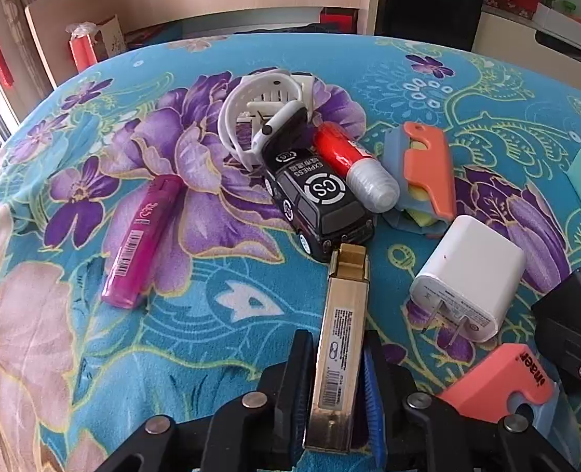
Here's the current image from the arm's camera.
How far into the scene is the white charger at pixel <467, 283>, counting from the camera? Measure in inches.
4.3

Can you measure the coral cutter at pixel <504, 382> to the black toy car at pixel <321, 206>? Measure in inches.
4.0

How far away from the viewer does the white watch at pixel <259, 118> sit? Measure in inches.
6.8

